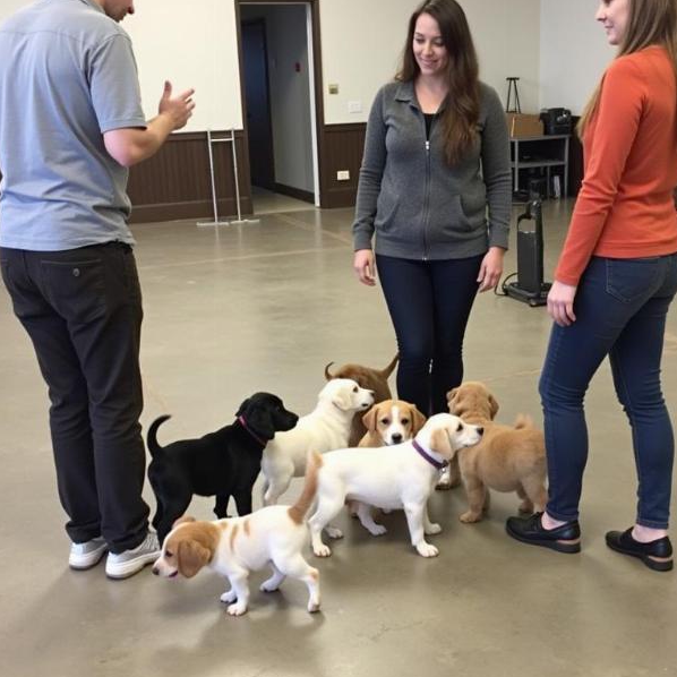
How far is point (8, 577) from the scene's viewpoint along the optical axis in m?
2.48

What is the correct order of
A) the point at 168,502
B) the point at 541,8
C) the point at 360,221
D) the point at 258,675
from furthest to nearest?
the point at 541,8
the point at 360,221
the point at 168,502
the point at 258,675

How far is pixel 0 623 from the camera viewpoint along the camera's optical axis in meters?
2.26

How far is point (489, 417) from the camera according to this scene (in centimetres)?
266

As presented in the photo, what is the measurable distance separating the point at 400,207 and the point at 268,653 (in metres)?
1.39

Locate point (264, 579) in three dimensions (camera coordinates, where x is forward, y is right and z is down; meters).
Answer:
(2.42, -0.21, 0.67)

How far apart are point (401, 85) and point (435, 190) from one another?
1.11 feet

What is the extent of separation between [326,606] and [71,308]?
100 centimetres

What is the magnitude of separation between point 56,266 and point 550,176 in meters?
9.21

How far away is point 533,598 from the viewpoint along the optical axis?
223 centimetres

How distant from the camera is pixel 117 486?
238 centimetres

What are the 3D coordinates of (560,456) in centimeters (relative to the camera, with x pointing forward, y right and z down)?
(234, 61, 32)

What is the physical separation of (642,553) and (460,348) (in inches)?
35.4

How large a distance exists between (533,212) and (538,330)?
96cm

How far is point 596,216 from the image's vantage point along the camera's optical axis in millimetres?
2017

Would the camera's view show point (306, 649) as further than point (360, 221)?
No

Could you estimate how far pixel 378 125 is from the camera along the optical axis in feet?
9.03

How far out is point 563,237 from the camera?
305 inches

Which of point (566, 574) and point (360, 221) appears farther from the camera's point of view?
point (360, 221)

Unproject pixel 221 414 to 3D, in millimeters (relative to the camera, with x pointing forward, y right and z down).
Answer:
(3669, -490, 321)

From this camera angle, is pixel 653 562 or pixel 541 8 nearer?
pixel 653 562

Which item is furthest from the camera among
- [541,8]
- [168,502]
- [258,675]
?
[541,8]

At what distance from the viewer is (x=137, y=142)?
2103 millimetres
